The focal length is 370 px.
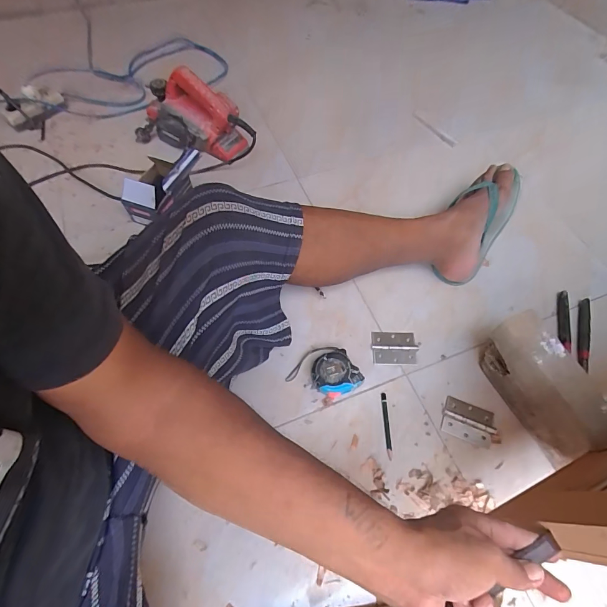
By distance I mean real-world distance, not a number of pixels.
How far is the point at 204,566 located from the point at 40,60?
65.74 inches

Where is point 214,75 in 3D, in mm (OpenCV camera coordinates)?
(-267, -685, 1106)

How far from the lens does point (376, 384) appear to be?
606mm

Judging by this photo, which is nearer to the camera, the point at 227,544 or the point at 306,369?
the point at 227,544

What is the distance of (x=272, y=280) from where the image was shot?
1.858ft

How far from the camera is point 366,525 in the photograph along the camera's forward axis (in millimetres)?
295

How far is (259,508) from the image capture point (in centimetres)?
30.1

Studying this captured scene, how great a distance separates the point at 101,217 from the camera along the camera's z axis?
0.762m

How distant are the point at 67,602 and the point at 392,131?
4.690 feet

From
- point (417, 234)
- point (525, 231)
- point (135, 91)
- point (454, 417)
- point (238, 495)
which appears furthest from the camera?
point (135, 91)

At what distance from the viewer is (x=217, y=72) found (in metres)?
1.099

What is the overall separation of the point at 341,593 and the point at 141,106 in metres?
1.124

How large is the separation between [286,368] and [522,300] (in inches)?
17.99

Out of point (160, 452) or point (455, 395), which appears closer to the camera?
point (160, 452)

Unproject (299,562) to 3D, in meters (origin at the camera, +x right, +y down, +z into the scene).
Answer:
(-0.005, 0.339, 0.480)

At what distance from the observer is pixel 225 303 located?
0.488 metres

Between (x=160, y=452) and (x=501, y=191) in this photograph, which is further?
(x=501, y=191)

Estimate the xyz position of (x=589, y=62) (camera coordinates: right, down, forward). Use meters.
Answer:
(0.877, -0.740, 1.127)

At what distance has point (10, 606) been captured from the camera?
0.802ft

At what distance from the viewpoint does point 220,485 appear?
0.998 ft

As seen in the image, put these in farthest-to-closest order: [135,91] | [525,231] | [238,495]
1. [135,91]
2. [525,231]
3. [238,495]

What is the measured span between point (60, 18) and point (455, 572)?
5.975ft

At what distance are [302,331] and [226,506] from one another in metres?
0.355
